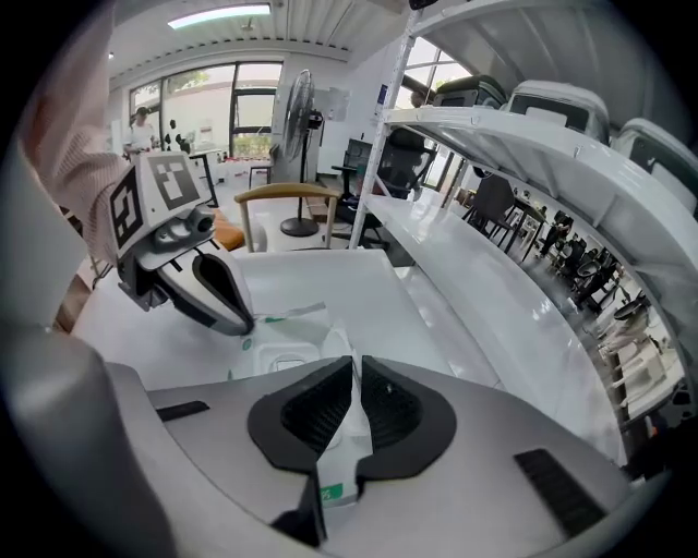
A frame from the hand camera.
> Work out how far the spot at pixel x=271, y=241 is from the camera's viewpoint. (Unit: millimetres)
Its depth is about 1440mm.
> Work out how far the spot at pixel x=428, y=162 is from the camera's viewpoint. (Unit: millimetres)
Its depth is about 1052mm.
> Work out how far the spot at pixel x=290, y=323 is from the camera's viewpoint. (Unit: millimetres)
Its depth is about 169mm.
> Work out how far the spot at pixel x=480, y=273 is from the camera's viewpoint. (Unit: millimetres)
Its depth is about 440mm.
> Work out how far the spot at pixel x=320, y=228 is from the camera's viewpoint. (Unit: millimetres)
Its depth is about 1777mm.
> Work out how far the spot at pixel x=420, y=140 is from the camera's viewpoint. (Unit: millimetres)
Its depth is about 1010mm.
